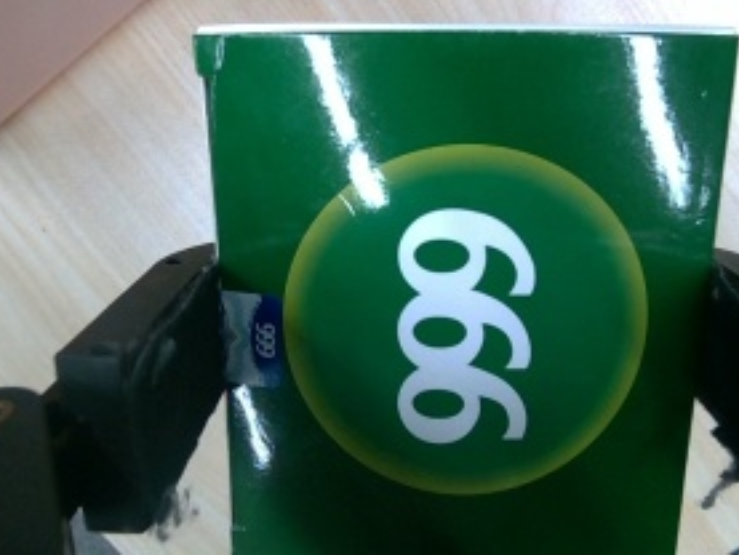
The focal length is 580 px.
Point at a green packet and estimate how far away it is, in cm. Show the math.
Location: (468, 172)
Endpoints: (225, 289), (702, 289)
Size in the image = 702 - 225 = 477 px
Actual size ≈ 6.9 cm
Depth = focal length · actual size / size in the image = 580 · 6.9 / 477 = 8.4 cm
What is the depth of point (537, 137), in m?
0.078
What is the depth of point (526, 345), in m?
0.084
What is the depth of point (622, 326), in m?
0.083
